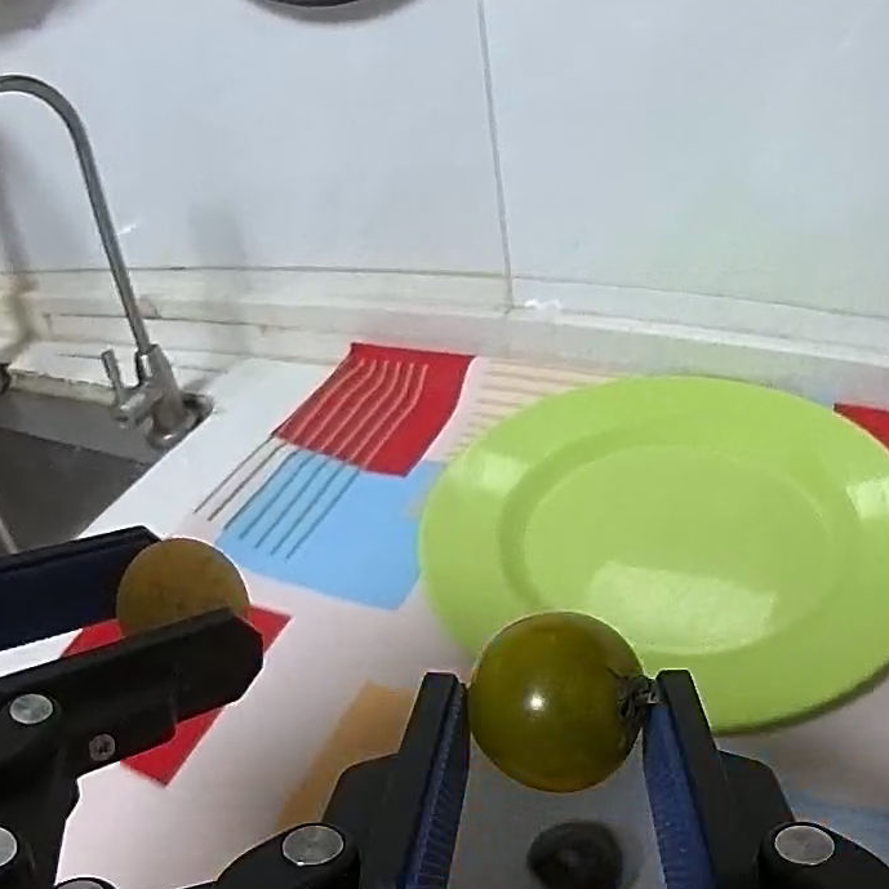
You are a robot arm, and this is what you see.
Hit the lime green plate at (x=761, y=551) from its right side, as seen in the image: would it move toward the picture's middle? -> yes
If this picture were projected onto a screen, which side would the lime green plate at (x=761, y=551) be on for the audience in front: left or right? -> right
